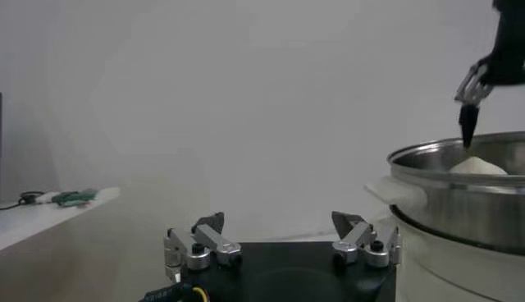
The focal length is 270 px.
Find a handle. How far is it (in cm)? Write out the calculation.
Pixel: (390, 189)
Endpoints: (369, 183), (425, 204)
Size in pixels = √((425 − 369)² + (204 − 183)²) = 60 px
Real size ≈ 7.9 cm
Distance = focal length × real size ÷ size in pixels = 270 × 7.9 ÷ 60 = 35.5 cm
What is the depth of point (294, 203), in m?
0.694
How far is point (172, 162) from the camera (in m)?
0.697
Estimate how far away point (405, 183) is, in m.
0.335
